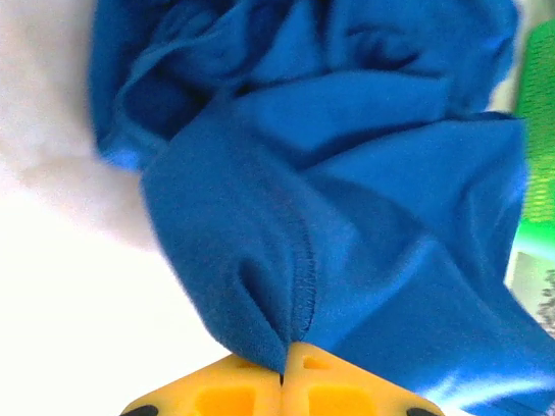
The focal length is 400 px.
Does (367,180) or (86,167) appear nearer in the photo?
(86,167)

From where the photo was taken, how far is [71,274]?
0.180 metres

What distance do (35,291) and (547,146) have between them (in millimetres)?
569

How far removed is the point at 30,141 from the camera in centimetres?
16.3

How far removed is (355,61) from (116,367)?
0.203 m

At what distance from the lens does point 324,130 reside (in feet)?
0.650

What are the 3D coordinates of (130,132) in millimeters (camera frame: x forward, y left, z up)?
(163, 60, 31)

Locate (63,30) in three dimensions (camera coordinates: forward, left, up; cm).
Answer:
(16.7, 8.9, 7.4)

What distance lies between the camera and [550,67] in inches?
20.26

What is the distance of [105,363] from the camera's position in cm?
19.6

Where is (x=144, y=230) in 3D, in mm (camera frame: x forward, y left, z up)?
(202, 67, -12)

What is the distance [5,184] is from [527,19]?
65.1 cm

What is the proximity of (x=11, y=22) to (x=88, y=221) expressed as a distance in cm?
8.4

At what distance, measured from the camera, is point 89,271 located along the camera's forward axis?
186mm

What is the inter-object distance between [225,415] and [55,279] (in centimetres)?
13.6

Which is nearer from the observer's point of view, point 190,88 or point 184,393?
point 184,393

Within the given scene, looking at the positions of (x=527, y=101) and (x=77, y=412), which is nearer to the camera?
(x=77, y=412)

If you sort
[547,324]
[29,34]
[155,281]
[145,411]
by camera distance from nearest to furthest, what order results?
1. [145,411]
2. [29,34]
3. [155,281]
4. [547,324]

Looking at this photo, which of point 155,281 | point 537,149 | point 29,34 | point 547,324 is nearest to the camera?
point 29,34

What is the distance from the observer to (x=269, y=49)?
17.6cm

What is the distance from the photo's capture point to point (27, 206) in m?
0.165

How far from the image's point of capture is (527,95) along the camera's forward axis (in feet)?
1.758
